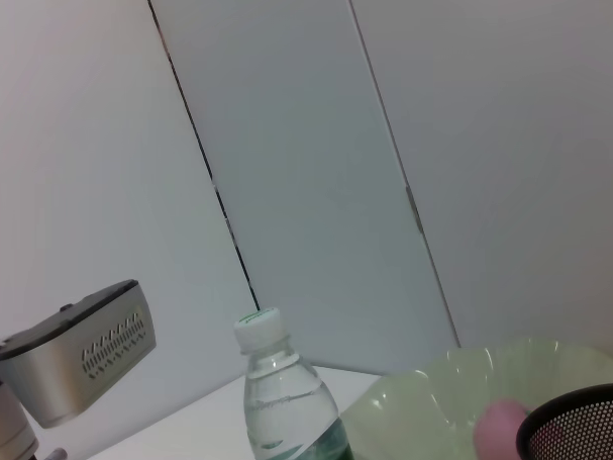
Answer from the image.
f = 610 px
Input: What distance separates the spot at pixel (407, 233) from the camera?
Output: approx. 24.0 in
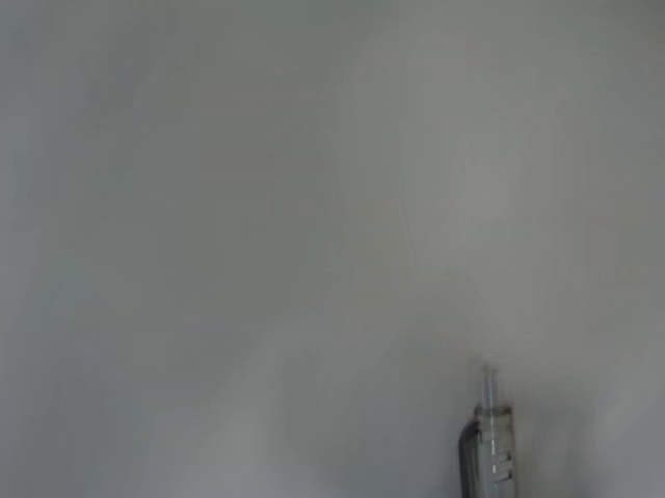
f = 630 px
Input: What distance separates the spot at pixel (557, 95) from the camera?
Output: approx. 7.8 in
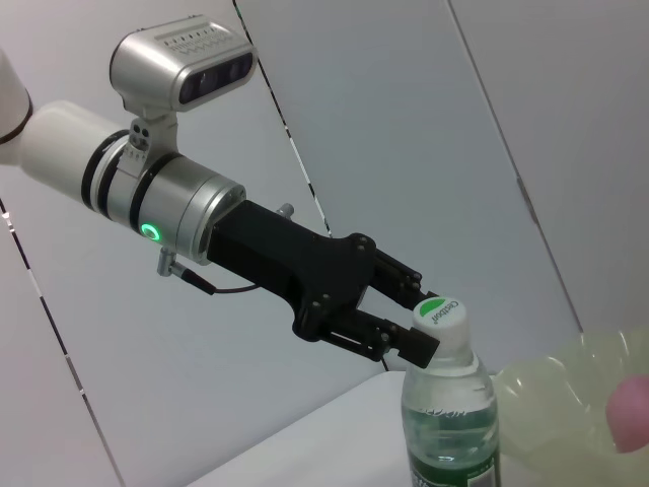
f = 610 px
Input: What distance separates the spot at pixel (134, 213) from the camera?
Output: approx. 15.9 in
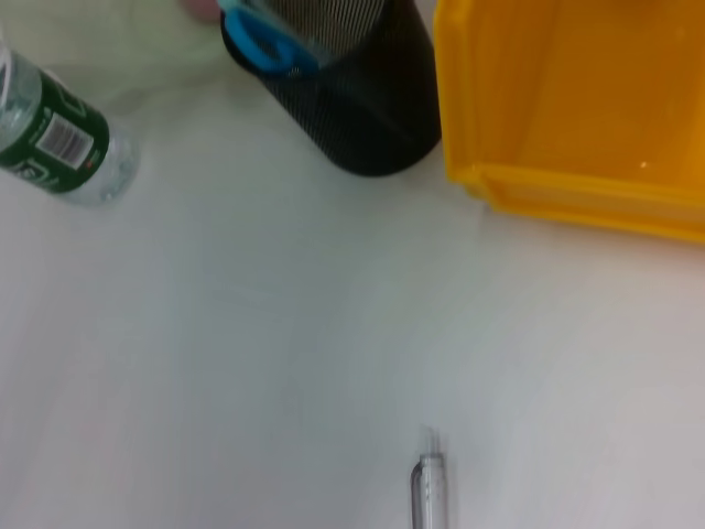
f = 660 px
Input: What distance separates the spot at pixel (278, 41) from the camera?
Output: approx. 11.7 in
